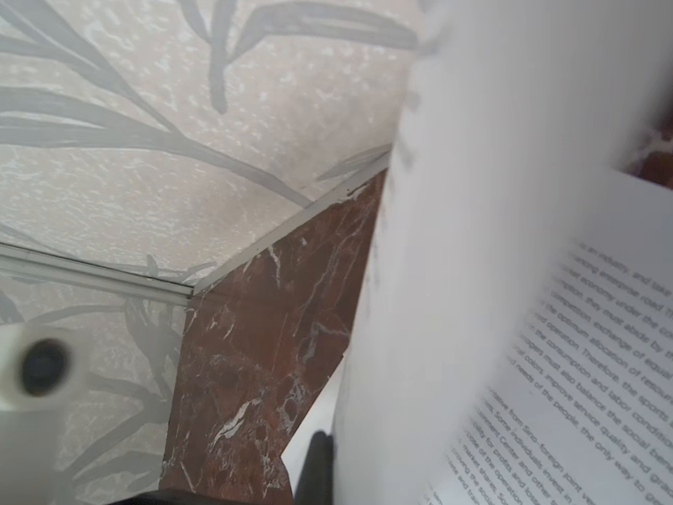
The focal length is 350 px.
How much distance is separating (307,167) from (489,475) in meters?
0.28

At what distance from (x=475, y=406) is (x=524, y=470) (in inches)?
1.32

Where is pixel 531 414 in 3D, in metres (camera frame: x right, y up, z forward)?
(0.094, -0.073, 0.176)

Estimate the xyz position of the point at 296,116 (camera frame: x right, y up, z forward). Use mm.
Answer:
(-36, 111, 306)

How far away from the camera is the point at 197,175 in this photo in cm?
38.3

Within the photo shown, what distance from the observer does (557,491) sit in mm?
161

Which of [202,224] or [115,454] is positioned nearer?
[202,224]

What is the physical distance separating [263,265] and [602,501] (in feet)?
1.17

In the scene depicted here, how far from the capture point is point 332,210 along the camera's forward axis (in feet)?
1.15

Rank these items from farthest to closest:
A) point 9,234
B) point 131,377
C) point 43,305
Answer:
point 131,377 → point 43,305 → point 9,234

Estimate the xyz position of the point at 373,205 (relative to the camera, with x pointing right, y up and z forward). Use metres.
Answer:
(0.031, 0.038, 0.306)

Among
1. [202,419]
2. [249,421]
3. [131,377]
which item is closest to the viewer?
[249,421]

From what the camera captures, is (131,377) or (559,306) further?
(131,377)

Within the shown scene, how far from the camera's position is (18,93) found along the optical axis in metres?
0.28

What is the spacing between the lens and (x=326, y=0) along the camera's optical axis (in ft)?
0.73

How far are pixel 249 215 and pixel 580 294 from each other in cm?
36.6

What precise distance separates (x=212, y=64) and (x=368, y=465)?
0.29 meters

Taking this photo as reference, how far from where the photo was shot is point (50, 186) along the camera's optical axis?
397mm

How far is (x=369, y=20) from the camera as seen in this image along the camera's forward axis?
0.23 metres

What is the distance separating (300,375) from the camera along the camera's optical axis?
0.33 m

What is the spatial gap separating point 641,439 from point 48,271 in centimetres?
70.9

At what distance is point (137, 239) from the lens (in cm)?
51.2

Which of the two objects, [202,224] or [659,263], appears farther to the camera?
[202,224]
